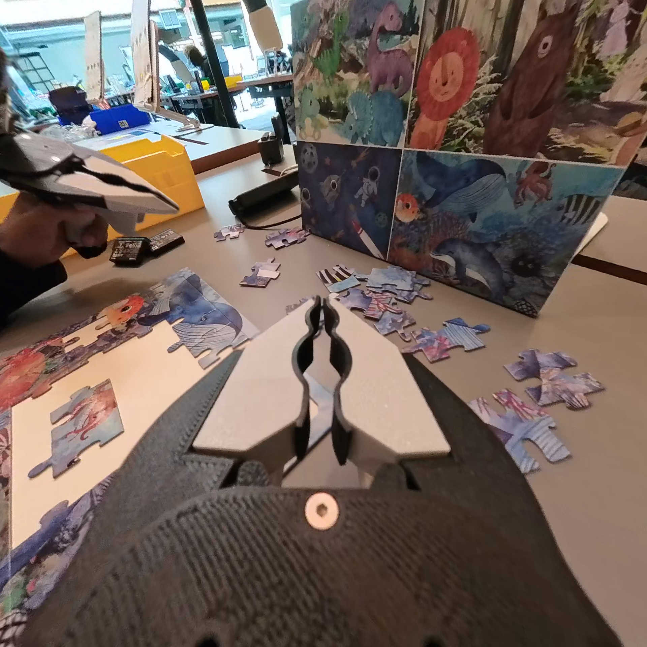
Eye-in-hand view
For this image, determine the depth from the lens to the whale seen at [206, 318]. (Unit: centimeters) 29 cm or so.
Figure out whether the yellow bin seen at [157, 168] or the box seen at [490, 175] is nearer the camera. The box is closer to the camera.
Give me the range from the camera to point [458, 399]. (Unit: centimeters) It's roughly 8 cm from the lens.
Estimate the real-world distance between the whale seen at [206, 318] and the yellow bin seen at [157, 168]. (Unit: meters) Estimated: 0.33 m.
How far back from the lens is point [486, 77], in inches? Around 7 in.
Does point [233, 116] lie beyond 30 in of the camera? Yes
